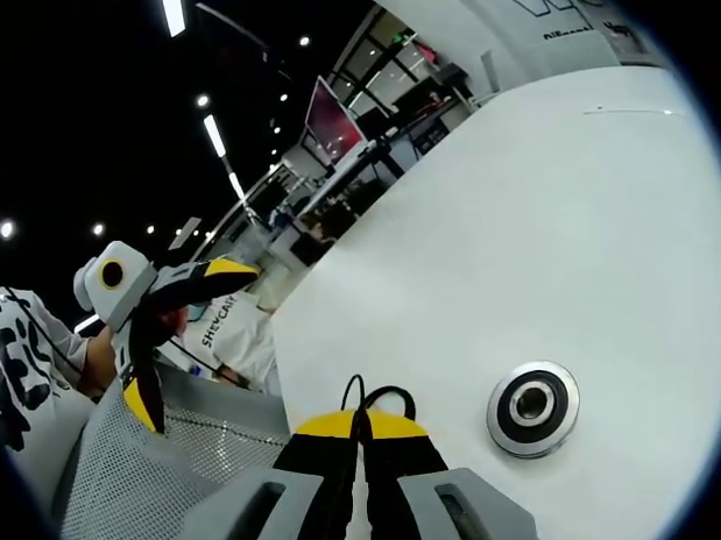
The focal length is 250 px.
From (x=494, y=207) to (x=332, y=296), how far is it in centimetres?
24.2

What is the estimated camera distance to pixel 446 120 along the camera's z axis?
69.45 inches

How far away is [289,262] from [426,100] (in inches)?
110.91

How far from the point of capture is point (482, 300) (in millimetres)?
157

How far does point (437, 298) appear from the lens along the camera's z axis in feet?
0.64

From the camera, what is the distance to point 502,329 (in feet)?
0.42

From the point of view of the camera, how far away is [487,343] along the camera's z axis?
0.428 ft

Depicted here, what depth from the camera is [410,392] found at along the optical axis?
143mm

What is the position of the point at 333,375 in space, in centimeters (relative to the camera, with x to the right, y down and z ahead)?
(-2.5, 9.7, 21.2)

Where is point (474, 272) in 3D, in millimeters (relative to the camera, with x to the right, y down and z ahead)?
(92, 1, 183)

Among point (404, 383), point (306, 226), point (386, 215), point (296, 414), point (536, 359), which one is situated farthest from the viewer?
point (306, 226)

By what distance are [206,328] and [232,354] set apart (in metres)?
0.14

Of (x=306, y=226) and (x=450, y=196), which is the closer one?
(x=450, y=196)

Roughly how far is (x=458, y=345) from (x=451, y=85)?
253.0cm

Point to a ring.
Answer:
[377, 397]

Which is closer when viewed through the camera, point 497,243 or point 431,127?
point 497,243

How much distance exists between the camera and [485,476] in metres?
0.07

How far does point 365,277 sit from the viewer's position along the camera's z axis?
318mm
